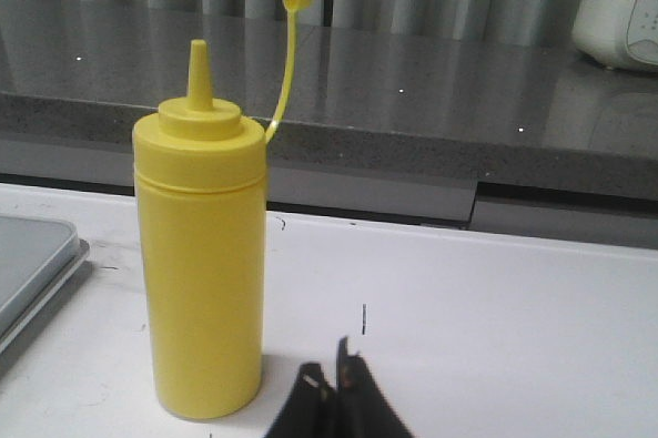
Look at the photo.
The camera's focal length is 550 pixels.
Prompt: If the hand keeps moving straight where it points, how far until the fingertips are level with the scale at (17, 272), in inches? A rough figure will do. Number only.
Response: 9

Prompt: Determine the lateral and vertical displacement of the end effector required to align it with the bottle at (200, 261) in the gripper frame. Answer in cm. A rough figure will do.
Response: left by 6, then down by 2

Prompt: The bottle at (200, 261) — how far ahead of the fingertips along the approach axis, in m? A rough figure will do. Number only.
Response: 0.14

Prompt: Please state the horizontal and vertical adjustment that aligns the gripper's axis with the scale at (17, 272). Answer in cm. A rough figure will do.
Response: left by 20, then down by 7

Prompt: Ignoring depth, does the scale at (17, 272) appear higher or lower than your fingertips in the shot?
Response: higher

